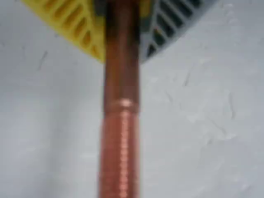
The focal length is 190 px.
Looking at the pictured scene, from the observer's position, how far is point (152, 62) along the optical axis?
0.153 metres

